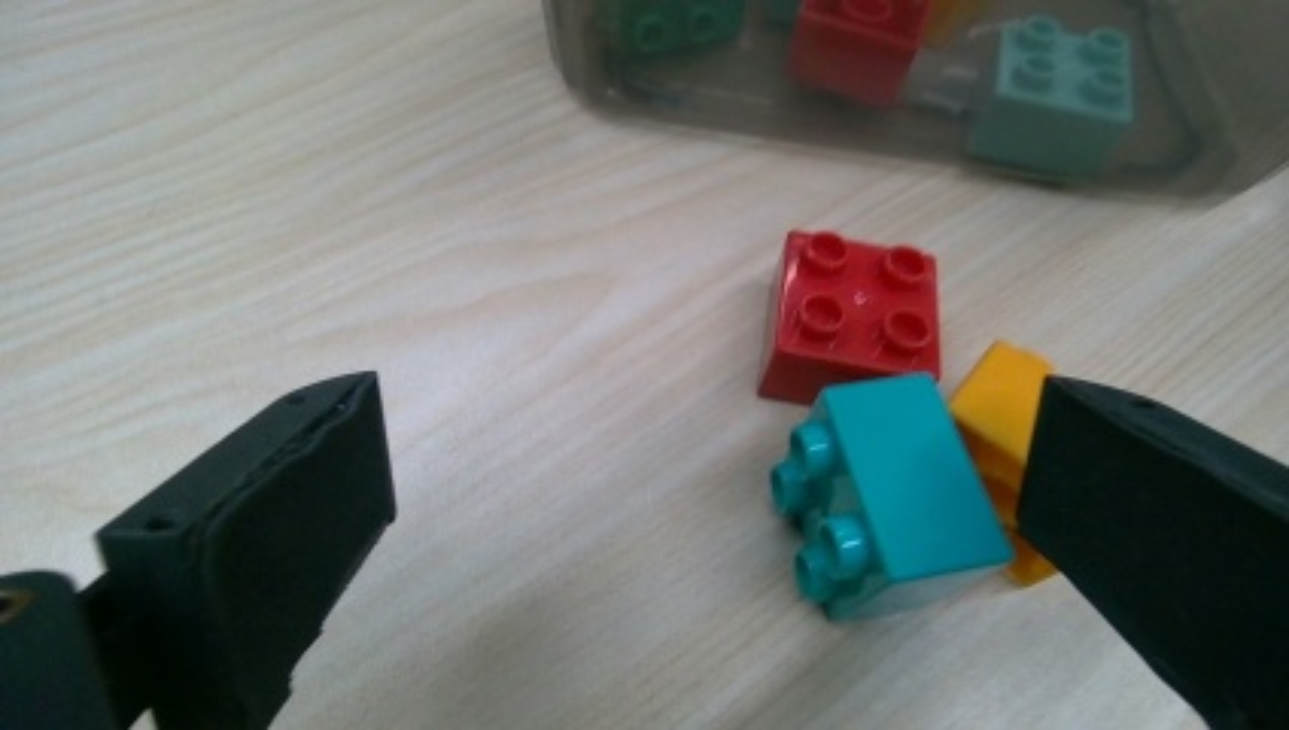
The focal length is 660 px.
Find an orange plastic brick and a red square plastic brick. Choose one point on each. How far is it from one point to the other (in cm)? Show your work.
Orange plastic brick: at (1004, 442), depth ≈ 10.4 cm
Red square plastic brick: at (849, 311), depth ≈ 13.1 cm
Difference in the image plane ≈ 2.8 cm
Depth difference = 13.1 − 10.4 = 2.7 cm
Distance = √(difference in the image plane² + depth difference²) = √(2.8² + 2.7²) = 3.9 cm
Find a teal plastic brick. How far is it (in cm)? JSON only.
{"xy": [889, 494], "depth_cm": 9.9}
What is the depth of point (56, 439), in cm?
13.3
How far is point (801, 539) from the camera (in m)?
0.127
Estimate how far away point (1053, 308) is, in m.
0.158
